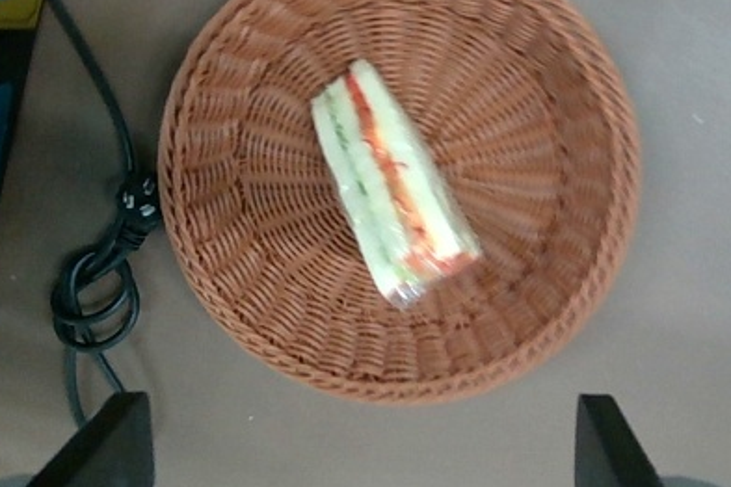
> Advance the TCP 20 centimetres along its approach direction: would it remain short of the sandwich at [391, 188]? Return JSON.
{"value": true}
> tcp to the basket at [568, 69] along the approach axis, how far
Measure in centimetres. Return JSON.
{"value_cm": 29}
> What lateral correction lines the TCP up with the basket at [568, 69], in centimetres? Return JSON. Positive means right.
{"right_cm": 10}
